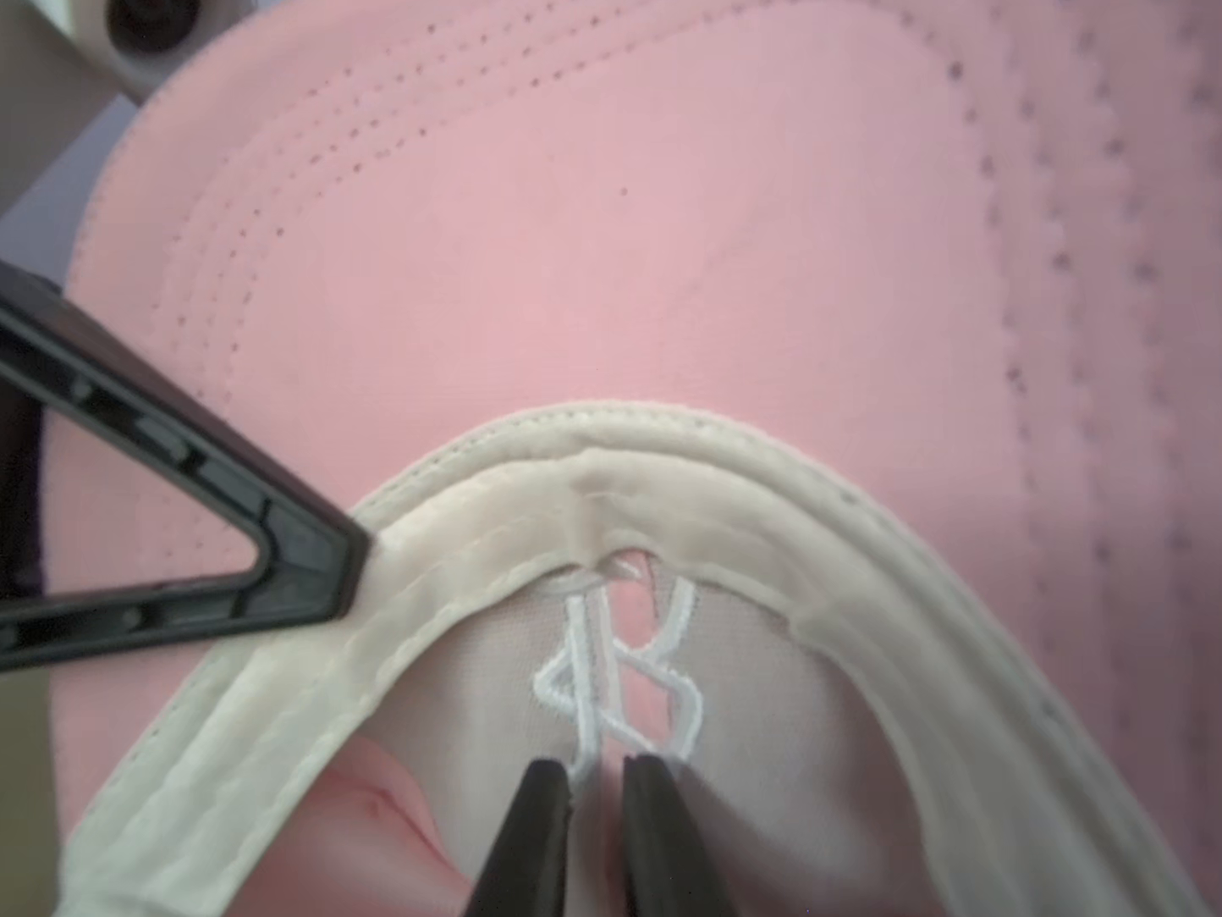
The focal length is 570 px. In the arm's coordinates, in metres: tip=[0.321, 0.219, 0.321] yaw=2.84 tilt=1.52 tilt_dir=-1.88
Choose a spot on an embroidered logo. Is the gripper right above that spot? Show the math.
Embroidered logo: pixel (616, 664)
Spot straight below the gripper: (572, 787)
Error right in the image ~ 0.004 m
Error up in the image ~ 0.007 m
Image right, in the arm's axes = (cos(yaw), sin(yaw)) = (cos(2.84), sin(2.84)) = (-0.955, 0.297)
Image up, in the arm's axes = (-sin(yaw), cos(yaw)) = (-0.297, -0.955)
Move = error right * image right + error up * image up = 0.004 * (-0.955, 0.297) + 0.007 * (-0.297, -0.955) = (-0.006, -0.005) m
Target = tip + move = (0.321, 0.219) + (-0.006, -0.005) = (0.315, 0.214) m
Distance to move = sqrt((-0.006)**2 + (-0.005)**2) = 0.008 m
Lined up (within 0.02 m)? 0.008 < 0.02, so yes
